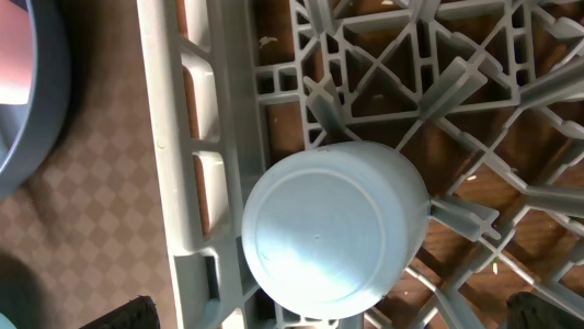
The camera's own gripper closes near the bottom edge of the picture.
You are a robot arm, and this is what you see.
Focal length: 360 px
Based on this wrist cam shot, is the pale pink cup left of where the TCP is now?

Yes

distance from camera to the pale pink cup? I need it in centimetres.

Around 18.4 cm

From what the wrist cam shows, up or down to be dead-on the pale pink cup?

Up

